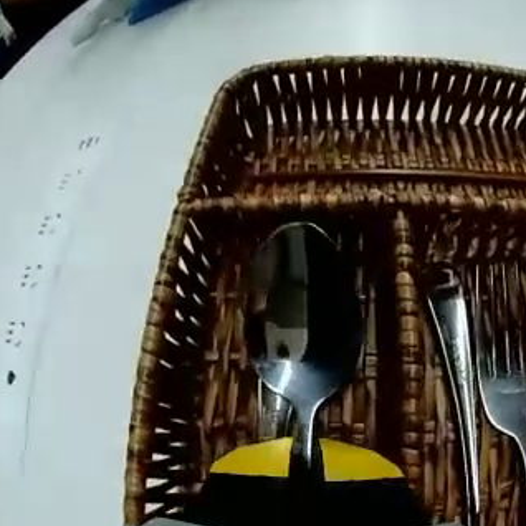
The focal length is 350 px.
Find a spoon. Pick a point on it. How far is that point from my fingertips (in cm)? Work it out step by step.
Where the fingertips would meet: at (303, 406), depth ≈ 12.4 cm
Spoon: at (301, 305), depth ≈ 12.4 cm
Forward = object depth - fingertip depth = 12.4 - 12.4 = 0.0 cm
Right of the fingertips ≈ 0.0 cm
Down from the fingertips ≈ -3.8 cm
Total distance = √(forward² + right² + down²) = √(0.0² + 0.0² + (-3.8)²) = 3.8 cm
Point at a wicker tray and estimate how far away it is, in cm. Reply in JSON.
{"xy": [427, 162], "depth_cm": 18.1}
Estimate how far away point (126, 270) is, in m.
0.18
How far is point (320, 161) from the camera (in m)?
0.19
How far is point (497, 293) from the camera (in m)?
0.14
